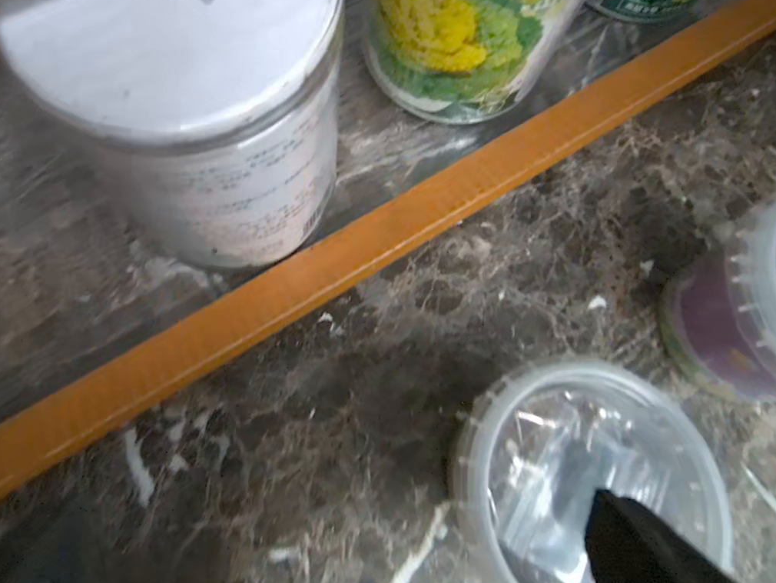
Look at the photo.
(1) How much does the wrist need to advance for the fingertips to be even with the white-lid jar @ <170, 24>?
Solution: Approx. 6.3cm
(2) How far should the hand move laterally to line up with the white-lid jar @ <170, 24>?
Solution: Left: 3.9cm
(3) State the up/down offset of the white-lid jar @ <170, 24> from the gripper's pointing line in the gripper's own frame.
Solution: Up: 7.3cm
